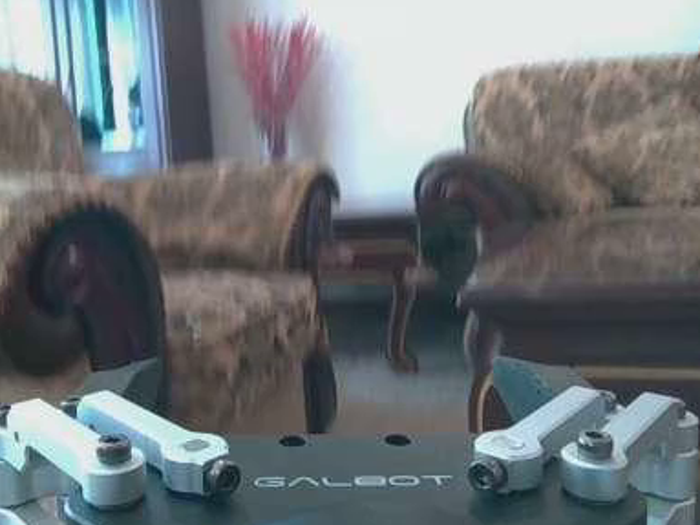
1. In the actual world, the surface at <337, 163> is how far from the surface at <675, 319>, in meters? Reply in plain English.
In the real scene, the surface at <337, 163> and the surface at <675, 319> are separated by 2.17m, point to point.
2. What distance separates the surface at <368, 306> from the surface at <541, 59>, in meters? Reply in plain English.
Between the surface at <368, 306> and the surface at <541, 59>, the distance is 1.16m.
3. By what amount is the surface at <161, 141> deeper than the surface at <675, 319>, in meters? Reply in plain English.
Relative to the camera, the surface at <161, 141> is deeper than the surface at <675, 319> by 1.90m.
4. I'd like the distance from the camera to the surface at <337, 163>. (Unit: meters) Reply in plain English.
The surface at <337, 163> has a depth from the camera of 2.87m.
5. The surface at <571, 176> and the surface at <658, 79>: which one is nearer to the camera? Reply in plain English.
For the surface at <571, 176> versus the surface at <658, 79>, closer to the camera is the surface at <571, 176>.
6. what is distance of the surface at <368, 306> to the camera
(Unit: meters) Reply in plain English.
The surface at <368, 306> has a depth from the camera of 2.95m.
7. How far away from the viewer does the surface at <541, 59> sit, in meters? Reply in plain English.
In camera coordinates, the surface at <541, 59> has a depth of 2.68m.
